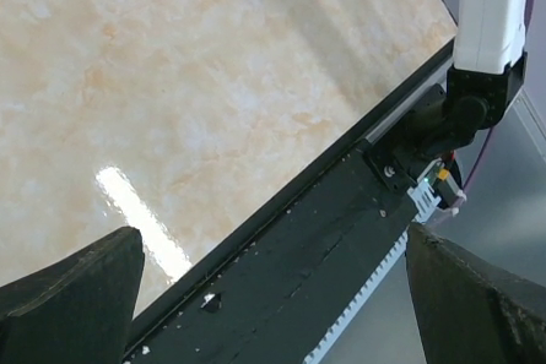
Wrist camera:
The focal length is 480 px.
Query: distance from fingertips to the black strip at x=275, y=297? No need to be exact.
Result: 31 centimetres.
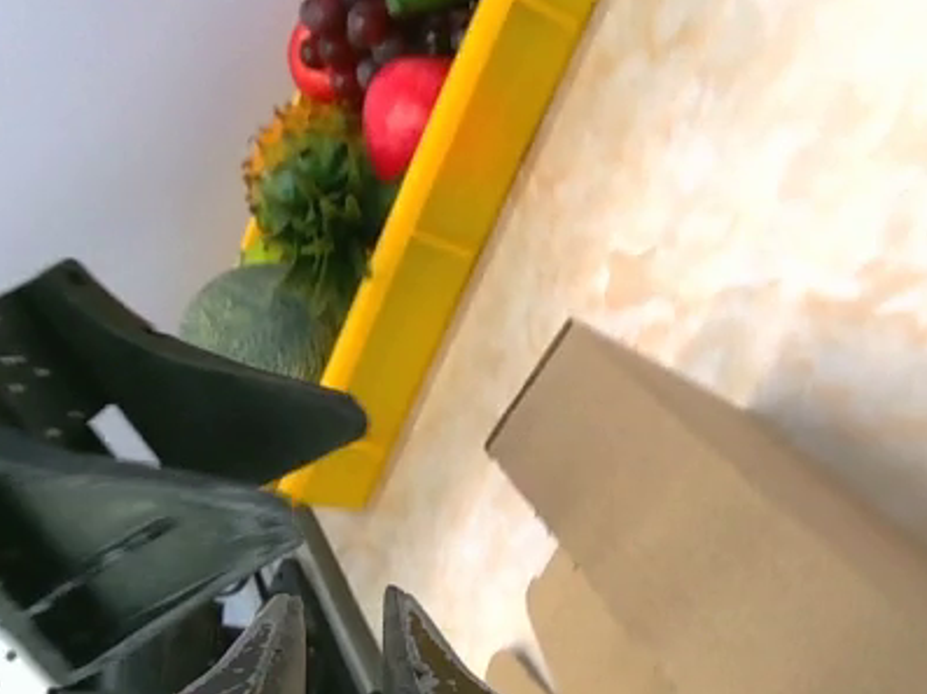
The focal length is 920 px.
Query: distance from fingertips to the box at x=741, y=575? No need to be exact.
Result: 10 centimetres.
